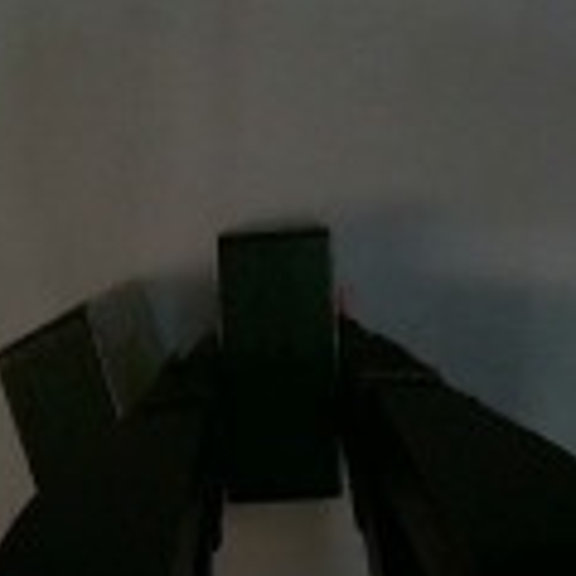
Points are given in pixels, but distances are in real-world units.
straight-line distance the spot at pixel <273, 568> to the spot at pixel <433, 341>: 5.2 centimeters
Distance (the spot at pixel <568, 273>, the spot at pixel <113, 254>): 9.7 centimeters
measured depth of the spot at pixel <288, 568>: 17.1 centimeters
